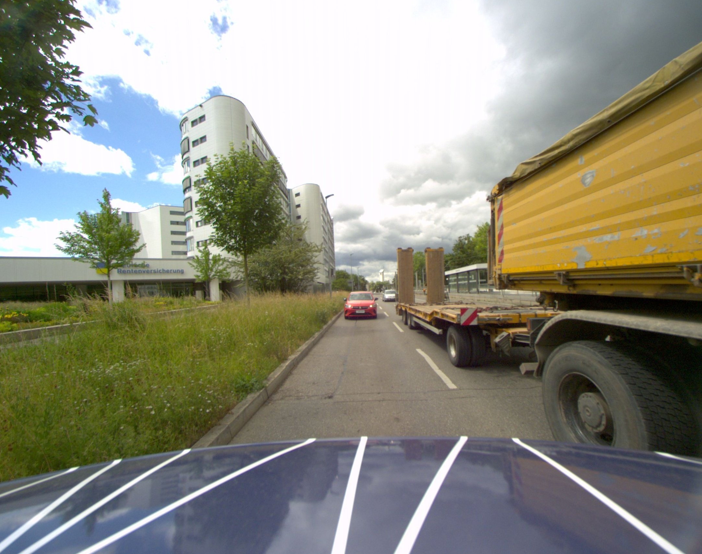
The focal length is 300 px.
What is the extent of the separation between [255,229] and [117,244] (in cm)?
1057

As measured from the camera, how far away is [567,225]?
7.16ft

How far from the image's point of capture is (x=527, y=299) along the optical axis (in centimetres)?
293

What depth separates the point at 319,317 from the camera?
1172cm

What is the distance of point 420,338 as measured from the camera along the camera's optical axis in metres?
9.55

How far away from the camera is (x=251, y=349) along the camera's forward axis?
251 inches

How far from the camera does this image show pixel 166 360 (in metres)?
4.99

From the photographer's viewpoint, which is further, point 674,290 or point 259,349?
point 259,349

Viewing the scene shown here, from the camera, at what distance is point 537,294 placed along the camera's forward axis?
2.61 m

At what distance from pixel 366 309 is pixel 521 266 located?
12564 millimetres

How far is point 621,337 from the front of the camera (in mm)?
2045

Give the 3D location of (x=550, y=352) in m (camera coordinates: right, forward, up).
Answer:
(1.81, 2.56, -0.68)

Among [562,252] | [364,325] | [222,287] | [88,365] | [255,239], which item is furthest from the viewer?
[222,287]

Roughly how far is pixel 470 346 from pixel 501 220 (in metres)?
2.48

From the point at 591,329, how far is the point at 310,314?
9921 mm

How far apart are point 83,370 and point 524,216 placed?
671 centimetres

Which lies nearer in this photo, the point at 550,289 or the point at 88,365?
the point at 550,289

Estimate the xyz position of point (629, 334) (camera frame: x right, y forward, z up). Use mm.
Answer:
(2077, 2076, -429)

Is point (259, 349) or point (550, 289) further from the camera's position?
point (259, 349)

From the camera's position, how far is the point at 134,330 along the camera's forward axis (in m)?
6.45

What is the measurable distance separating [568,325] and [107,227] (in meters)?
20.5

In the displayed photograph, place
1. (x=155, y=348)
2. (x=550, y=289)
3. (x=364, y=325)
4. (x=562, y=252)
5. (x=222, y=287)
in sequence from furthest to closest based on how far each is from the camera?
(x=222, y=287) → (x=364, y=325) → (x=155, y=348) → (x=550, y=289) → (x=562, y=252)

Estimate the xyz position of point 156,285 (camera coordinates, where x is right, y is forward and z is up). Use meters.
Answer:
(-26.61, 42.09, -1.21)
